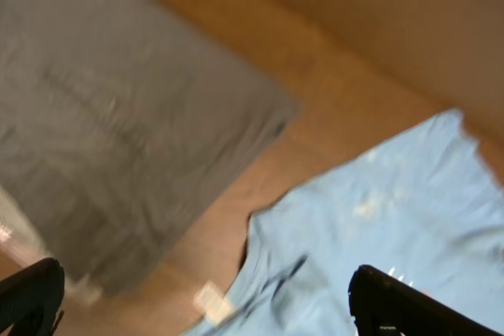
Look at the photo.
How far is the fabric @ [111, 116] from where the picture was taken in cm?
The camera is 28.7 centimeters from the fabric @ [111, 116].

Gripper aimed at the fabric @ [111, 116], within 5 centimeters?
no

